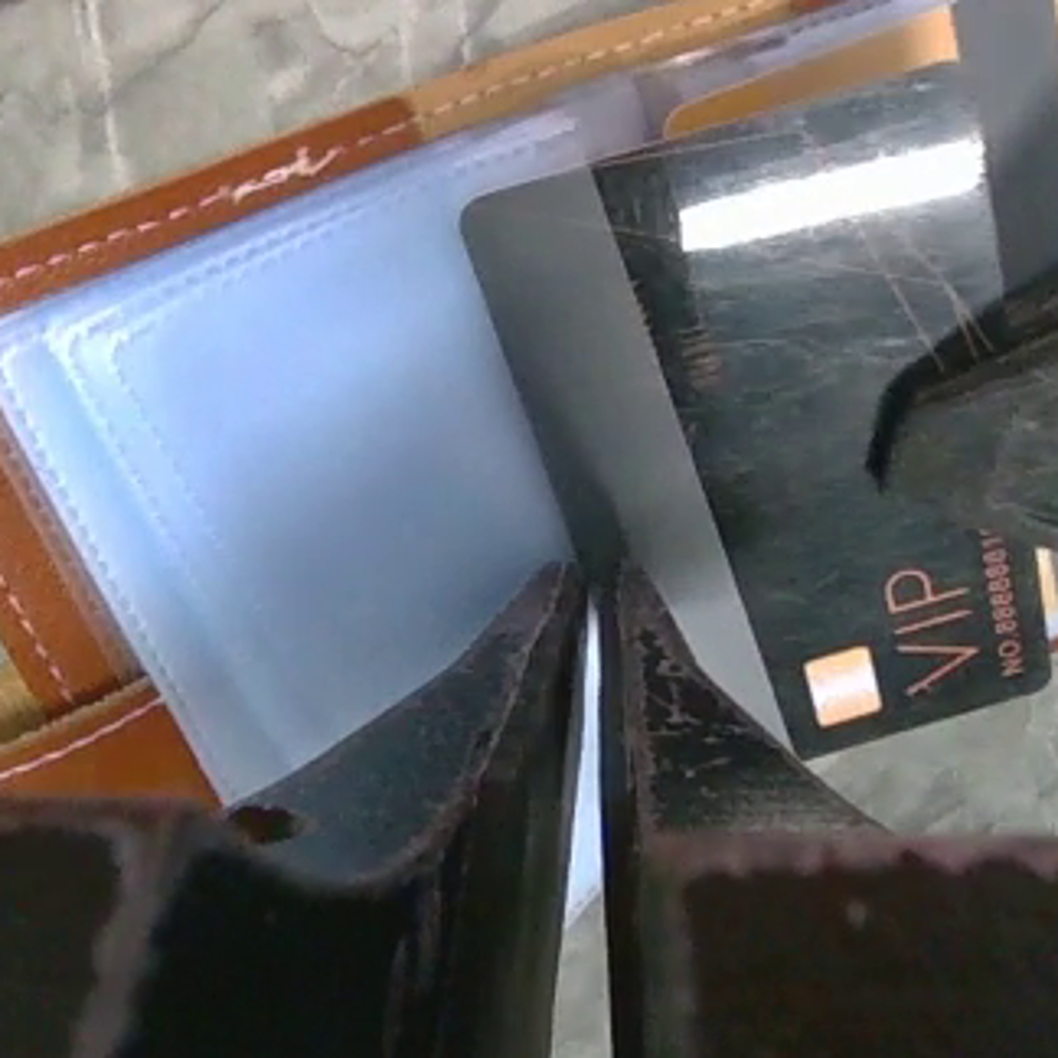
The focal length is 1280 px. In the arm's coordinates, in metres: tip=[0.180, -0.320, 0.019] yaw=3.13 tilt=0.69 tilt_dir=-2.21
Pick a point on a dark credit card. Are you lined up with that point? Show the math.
Dark credit card: at (808, 432)
Spot straight below the gripper: (608, 560)
Gap right in the picture ≈ 0.019 m
Gap up in the picture ≈ 0.019 m
Picture right, in the arm's axes = (cos(yaw), sin(yaw)) = (cos(3.13), sin(3.13)) = (-1.000, 0.012)
Picture up, in the arm's axes = (-sin(yaw), cos(yaw)) = (-0.012, -1.000)
Move = gap right · picture right + gap up · picture up = 0.019 · (-1.000, 0.012) + 0.019 · (-0.012, -1.000) = (-0.019, -0.019) m
Goal = tip + move = (0.180, -0.320) + (-0.019, -0.019) = (0.161, -0.339) m
Length of the move = √((-0.019)² + (-0.019)²) = 0.027 m
Lined up (within 0.02 m)? 0.027 ≥ 0.02, so no
